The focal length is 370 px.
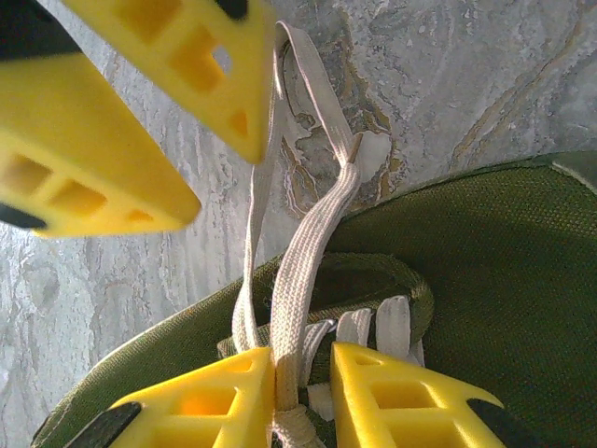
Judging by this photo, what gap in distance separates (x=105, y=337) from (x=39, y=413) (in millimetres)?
74

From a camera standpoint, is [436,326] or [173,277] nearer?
[436,326]

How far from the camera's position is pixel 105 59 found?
22.4 centimetres

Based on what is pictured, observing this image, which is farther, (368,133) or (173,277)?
(173,277)

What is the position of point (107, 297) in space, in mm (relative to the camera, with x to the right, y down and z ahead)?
(-110, 42, 207)

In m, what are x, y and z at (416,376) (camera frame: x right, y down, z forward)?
(0.023, 0.030, 0.072)

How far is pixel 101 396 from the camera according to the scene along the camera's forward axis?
0.146 meters

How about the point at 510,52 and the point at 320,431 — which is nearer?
the point at 320,431

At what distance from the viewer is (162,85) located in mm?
73

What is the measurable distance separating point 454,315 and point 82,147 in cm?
10.9

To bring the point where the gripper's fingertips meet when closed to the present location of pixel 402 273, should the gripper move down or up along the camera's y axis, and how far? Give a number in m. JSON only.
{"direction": "up", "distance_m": 0.020}

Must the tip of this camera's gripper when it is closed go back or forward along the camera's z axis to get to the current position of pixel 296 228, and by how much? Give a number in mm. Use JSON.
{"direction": "forward", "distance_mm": 71}

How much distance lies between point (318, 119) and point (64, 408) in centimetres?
16.3

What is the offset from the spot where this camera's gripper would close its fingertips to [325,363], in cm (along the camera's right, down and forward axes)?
(0.6, 0.2, 0.5)

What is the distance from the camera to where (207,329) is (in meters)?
0.135

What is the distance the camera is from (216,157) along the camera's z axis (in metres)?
0.184

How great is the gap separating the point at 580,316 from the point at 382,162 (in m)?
0.085

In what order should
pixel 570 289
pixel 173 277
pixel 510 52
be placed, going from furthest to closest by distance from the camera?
1. pixel 173 277
2. pixel 510 52
3. pixel 570 289

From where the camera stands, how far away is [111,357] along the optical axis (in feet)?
0.494

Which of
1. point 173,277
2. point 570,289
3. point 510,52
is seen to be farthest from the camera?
point 173,277

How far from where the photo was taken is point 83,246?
0.219 metres

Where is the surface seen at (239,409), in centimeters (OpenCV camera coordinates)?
(-1.0, 3.2, 6.2)

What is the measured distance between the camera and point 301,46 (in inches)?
6.41

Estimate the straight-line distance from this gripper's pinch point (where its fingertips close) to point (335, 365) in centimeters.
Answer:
1.2

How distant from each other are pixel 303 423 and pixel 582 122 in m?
0.133

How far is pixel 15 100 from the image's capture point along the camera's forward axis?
0.079 m
